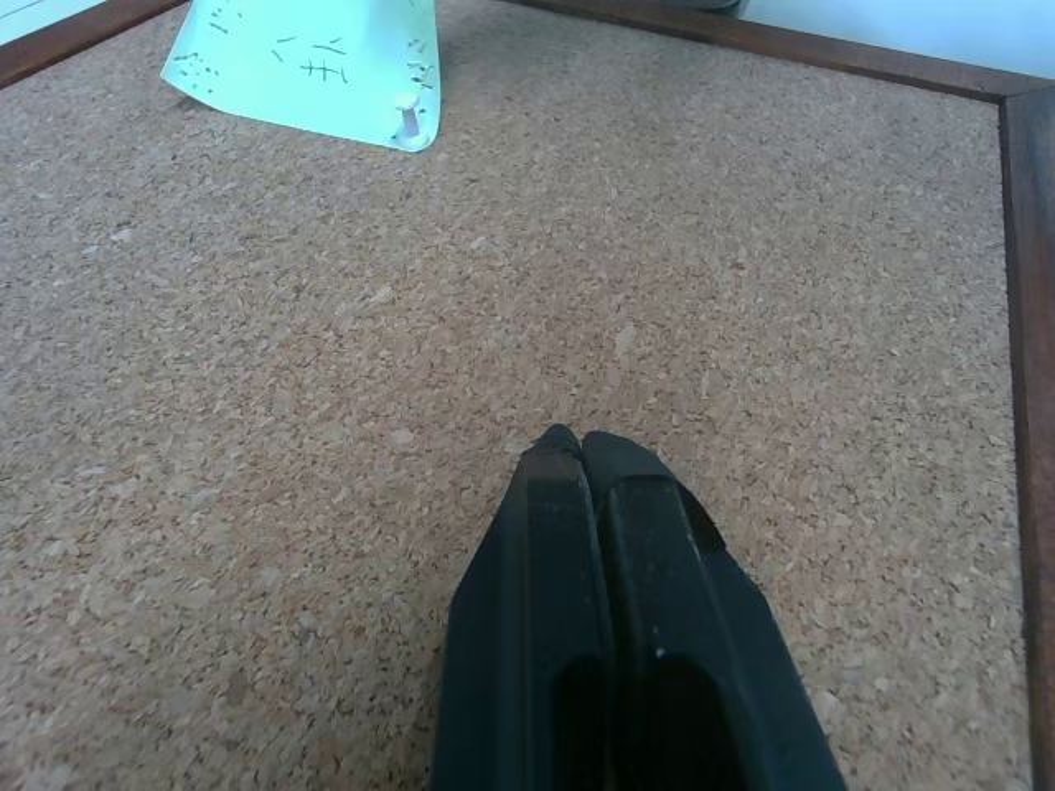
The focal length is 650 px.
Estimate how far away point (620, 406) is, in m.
0.115
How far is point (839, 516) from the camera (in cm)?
10.2
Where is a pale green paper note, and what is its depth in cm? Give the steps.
Pixel: (332, 66)
Edge pixels: (162, 74), (439, 74)
Span in pixels = 439 - 162 = 277 px
Physical span ≈ 7.7 cm
Depth = focal length × physical span / span in pixels = 650 × 7.7 / 277 = 18.1 cm
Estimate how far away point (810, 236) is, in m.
0.148
